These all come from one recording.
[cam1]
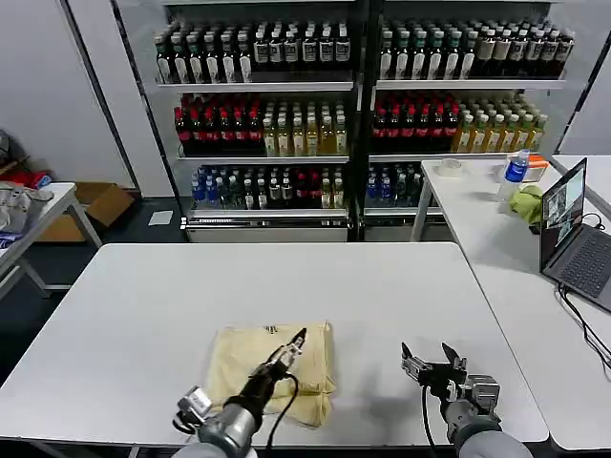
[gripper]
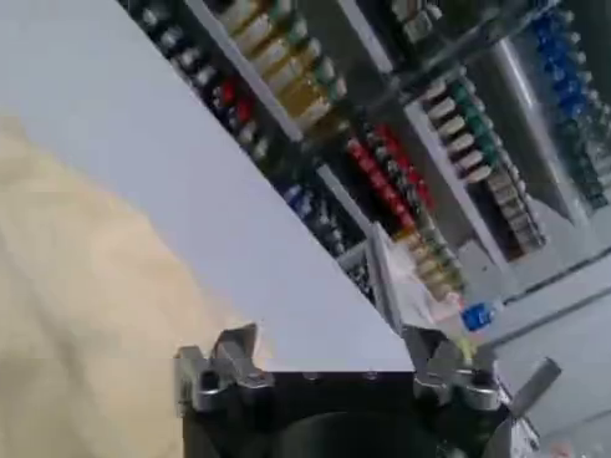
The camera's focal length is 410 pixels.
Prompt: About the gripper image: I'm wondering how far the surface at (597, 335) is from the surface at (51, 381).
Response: 3156 millimeters

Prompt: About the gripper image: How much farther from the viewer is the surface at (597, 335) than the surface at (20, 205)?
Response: 2332 millimeters

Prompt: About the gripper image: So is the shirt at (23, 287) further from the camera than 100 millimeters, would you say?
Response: yes

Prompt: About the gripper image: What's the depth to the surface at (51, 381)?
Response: 203 millimeters

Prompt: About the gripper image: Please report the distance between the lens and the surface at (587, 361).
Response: 2654 millimeters

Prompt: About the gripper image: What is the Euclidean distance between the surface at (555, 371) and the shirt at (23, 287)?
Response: 939 millimeters

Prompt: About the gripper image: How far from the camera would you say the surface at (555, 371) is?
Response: 828 millimeters

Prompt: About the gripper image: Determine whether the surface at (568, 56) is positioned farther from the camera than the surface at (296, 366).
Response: yes

